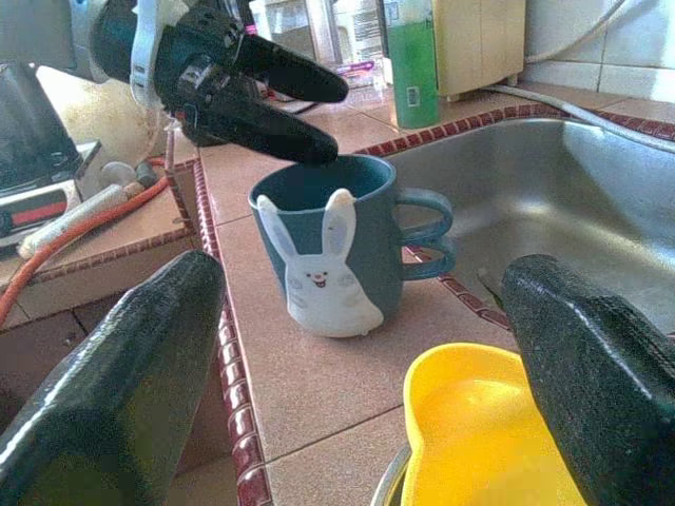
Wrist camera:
### Suppose two grippers wait at opposite side edges of the image. Which one, right or left, has the longer reach to the yellow bowl at (479, 436)?
left

### Does the left half of the photo contain less or more of the yellow bowl at (479, 436) than the right half?
less

